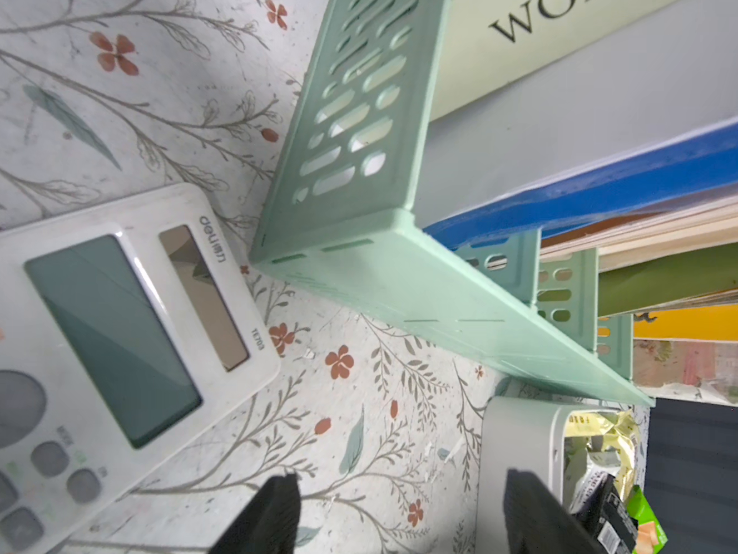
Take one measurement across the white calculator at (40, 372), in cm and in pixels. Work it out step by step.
True size ≈ 7.9 cm
Opposite edges: (2, 232), (83, 527)
Apparent size = √((83 − 2)² + (527 − 232)²) = 306 px
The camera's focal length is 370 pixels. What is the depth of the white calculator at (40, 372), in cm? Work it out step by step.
Depth = focal length × true size ÷ apparent size = 370 × 7.9 ÷ 306 = 9.6 cm
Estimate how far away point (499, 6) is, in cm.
12.1
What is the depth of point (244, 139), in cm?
16.1
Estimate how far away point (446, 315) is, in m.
0.164
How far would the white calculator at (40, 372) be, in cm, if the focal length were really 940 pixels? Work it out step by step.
Depth = focal length × true size ÷ apparent size = 940 × 7.9 ÷ 306 = 24.3 cm
